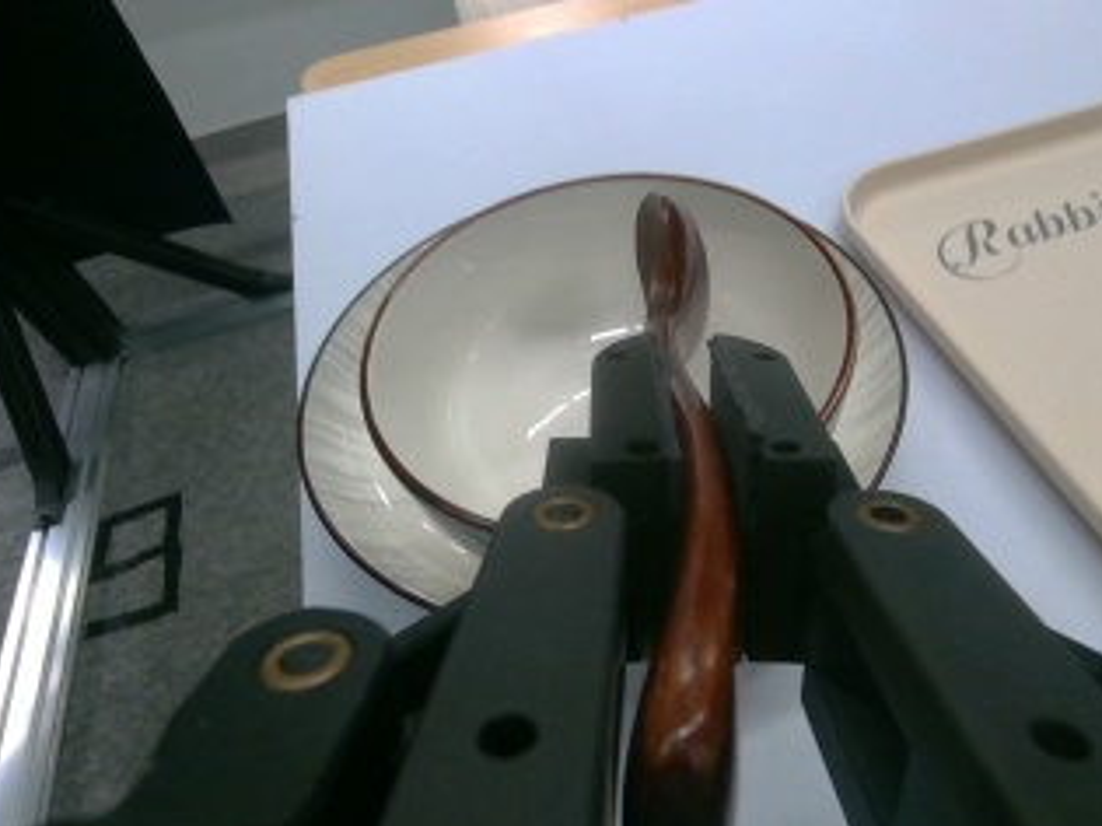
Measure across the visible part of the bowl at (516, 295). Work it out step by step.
Physical size ≈ 11.5 cm
Edges: (366, 409), (826, 252)
Apparent size = √((826 - 366)² + (409 - 252)²) = 486 px
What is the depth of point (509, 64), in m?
0.430
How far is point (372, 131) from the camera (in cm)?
39.7
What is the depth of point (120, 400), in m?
1.249
